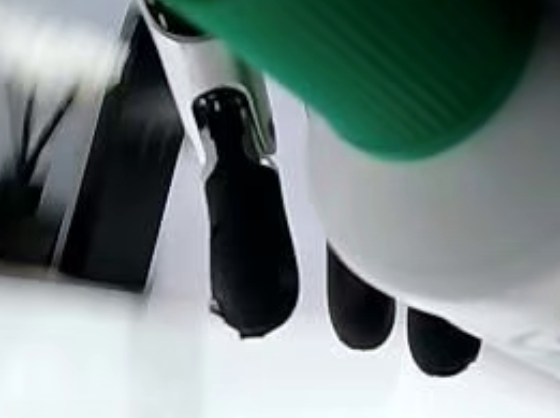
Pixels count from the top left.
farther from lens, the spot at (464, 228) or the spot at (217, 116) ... the spot at (217, 116)
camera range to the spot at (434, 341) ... 15 cm
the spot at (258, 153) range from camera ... 14 cm
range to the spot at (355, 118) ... 7 cm
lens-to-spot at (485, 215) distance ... 8 cm
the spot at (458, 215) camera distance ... 8 cm
